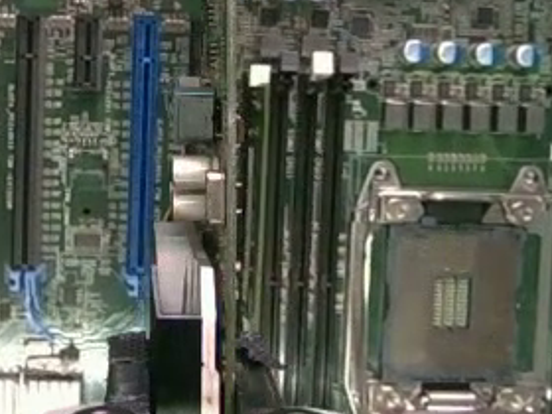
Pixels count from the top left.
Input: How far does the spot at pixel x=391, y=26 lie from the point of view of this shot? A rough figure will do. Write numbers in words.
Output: eleven inches
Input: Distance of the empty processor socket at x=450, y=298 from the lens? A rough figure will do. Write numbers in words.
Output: twelve inches
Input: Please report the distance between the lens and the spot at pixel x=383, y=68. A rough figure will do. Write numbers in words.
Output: eleven inches
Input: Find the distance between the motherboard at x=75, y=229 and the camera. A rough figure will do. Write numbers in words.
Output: eleven inches
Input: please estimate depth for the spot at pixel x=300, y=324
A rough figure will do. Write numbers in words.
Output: twelve inches
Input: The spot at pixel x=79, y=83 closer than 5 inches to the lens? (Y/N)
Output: N
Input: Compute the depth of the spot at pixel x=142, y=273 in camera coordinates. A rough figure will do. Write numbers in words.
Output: eleven inches
